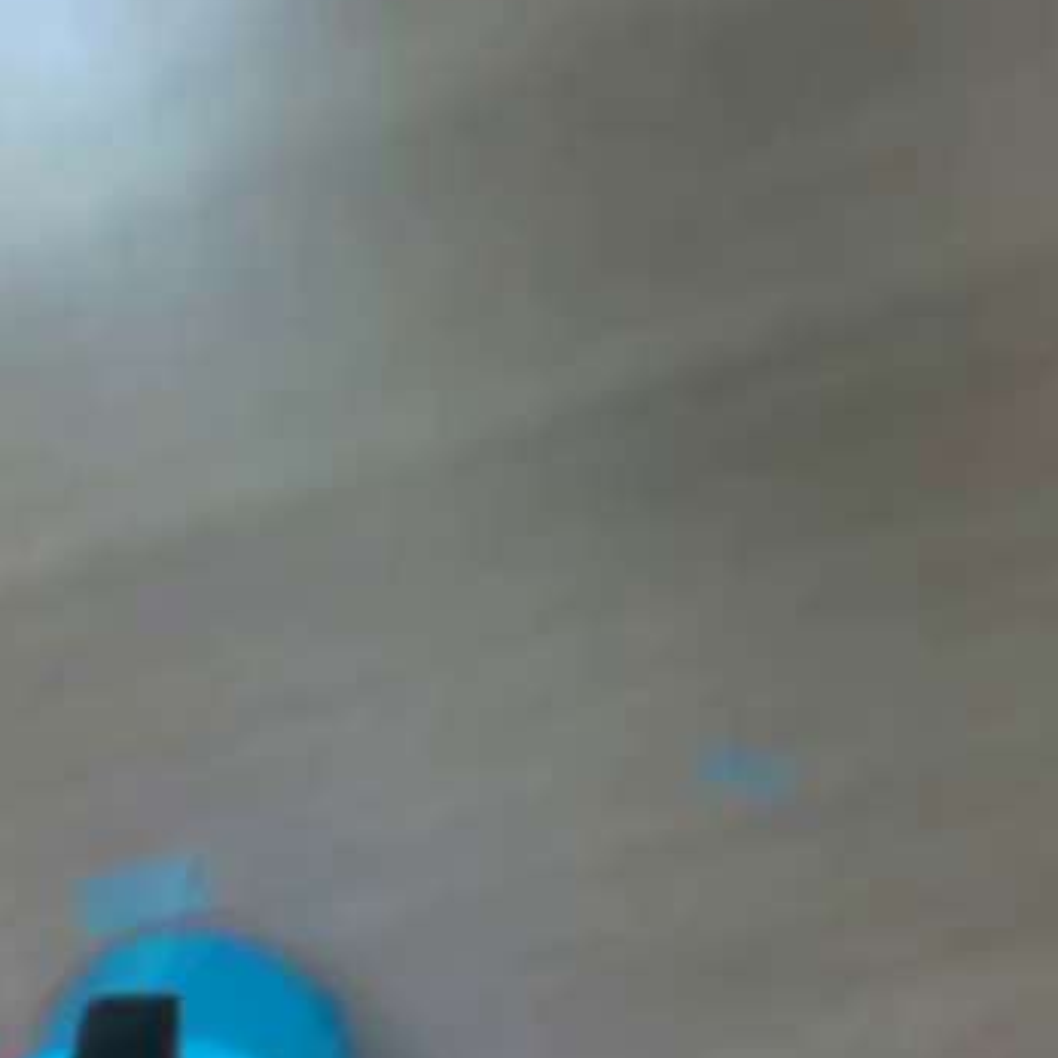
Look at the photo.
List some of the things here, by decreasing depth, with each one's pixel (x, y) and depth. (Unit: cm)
1. blue tape piece: [111, 904]; 49.9 cm
2. blue tape piece: [739, 769]; 48.3 cm

